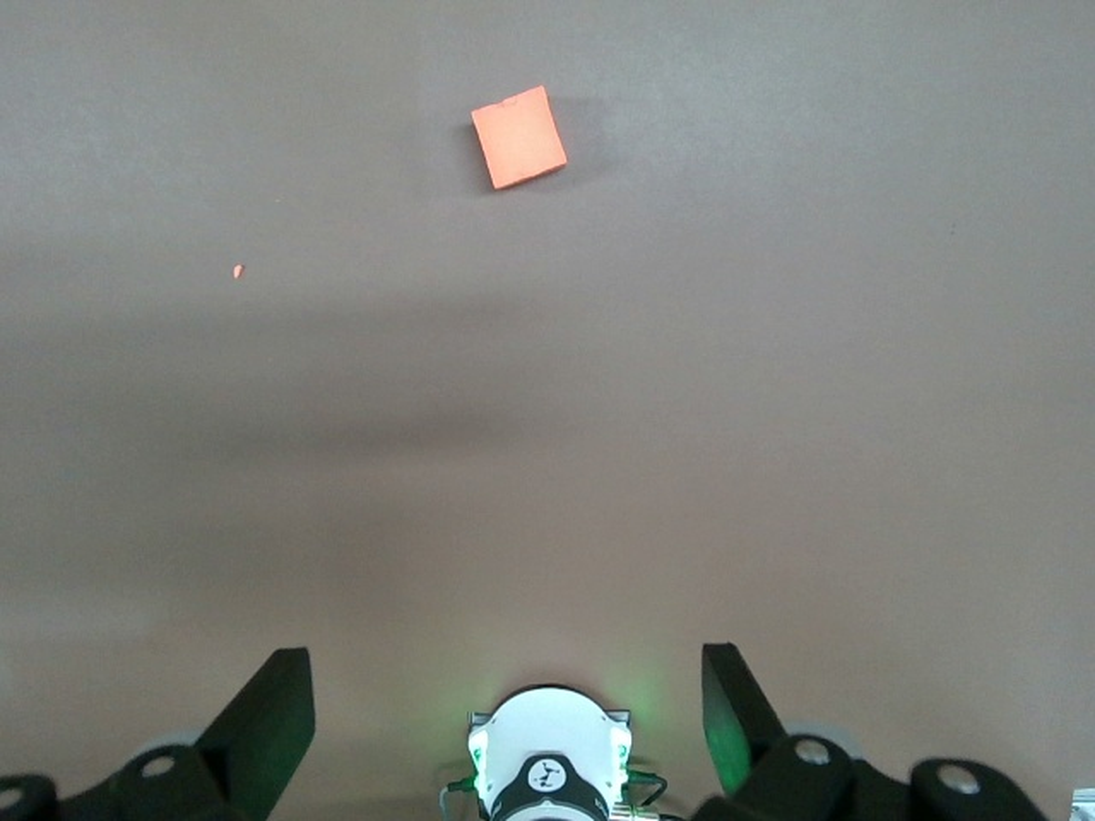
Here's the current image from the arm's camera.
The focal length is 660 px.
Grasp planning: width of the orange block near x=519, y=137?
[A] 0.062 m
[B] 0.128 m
A
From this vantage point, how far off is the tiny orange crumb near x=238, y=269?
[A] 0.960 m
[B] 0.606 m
B
